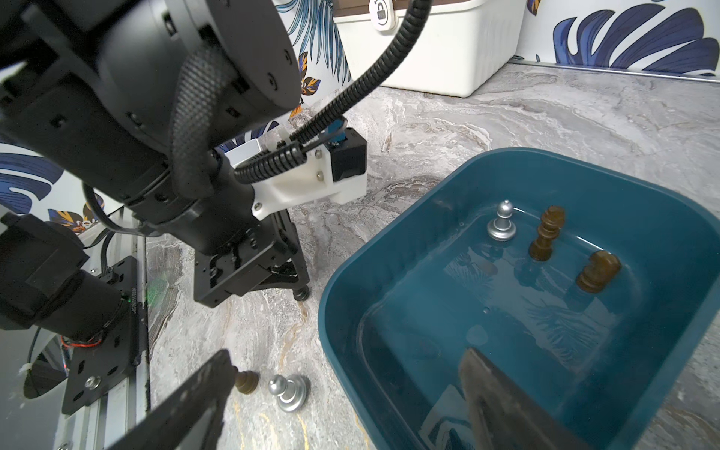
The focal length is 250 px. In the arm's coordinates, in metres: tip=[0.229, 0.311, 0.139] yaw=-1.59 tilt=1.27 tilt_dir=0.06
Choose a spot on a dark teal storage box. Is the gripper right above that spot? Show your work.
Dark teal storage box: pixel (436, 289)
Where the gripper would land: (392, 423)
Error right in the image ≈ 0.051 m
Error up in the image ≈ 0.094 m
Image right, in the arm's axes = (cos(yaw), sin(yaw)) = (cos(-1.59), sin(-1.59)) = (-0.019, -1.000)
Image up, in the arm's axes = (-sin(yaw), cos(yaw)) = (1.000, -0.019)
Move = error right × image right + error up × image up = 0.051 × (-0.019, -1.000) + 0.094 × (1.000, -0.019) = (0.093, -0.053) m
New position = tip + move = (0.229, 0.311) + (0.093, -0.053) = (0.322, 0.258) m
Distance to move = √(0.093² + (-0.053)²) = 0.107 m
Lined up (within 0.02 m)? 0.107 ≥ 0.02, so no
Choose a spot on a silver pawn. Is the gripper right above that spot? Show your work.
Silver pawn: pixel (501, 227)
Where the gripper would land: (392, 423)
Error right in the image ≈ 0.124 m
Error up in the image ≈ 0.139 m
Image right, in the arm's axes = (cos(yaw), sin(yaw)) = (cos(-1.59), sin(-1.59)) = (-0.019, -1.000)
Image up, in the arm's axes = (-sin(yaw), cos(yaw)) = (1.000, -0.019)
Move = error right × image right + error up × image up = 0.124 × (-0.019, -1.000) + 0.139 × (1.000, -0.019) = (0.137, -0.127) m
New position = tip + move = (0.229, 0.311) + (0.137, -0.127) = (0.366, 0.184) m
Distance to move = √(0.137² + (-0.127)²) = 0.187 m
Lined up (within 0.02 m)? 0.187 ≥ 0.02, so no
